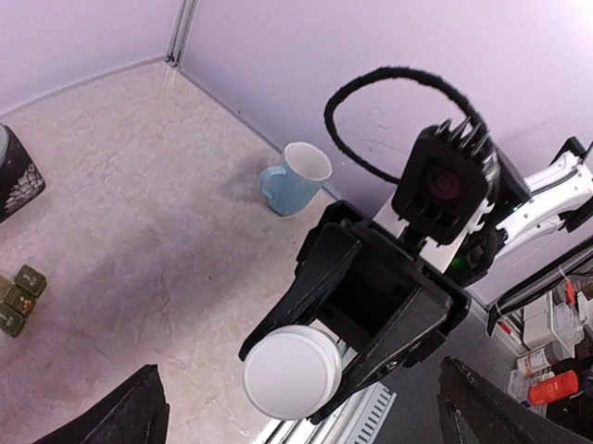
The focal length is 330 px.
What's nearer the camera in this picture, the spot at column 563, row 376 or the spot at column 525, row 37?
the spot at column 525, row 37
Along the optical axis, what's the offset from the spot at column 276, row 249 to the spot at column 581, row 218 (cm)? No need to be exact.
about -22 cm
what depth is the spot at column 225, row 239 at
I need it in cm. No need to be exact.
about 49 cm
